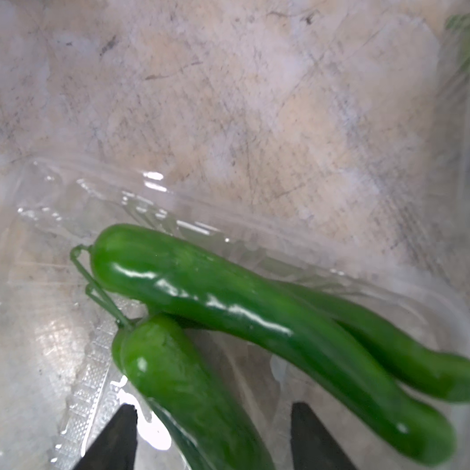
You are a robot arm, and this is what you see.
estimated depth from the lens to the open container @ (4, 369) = 5 in
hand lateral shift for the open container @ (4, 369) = 4 in left
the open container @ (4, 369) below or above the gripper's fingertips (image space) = above
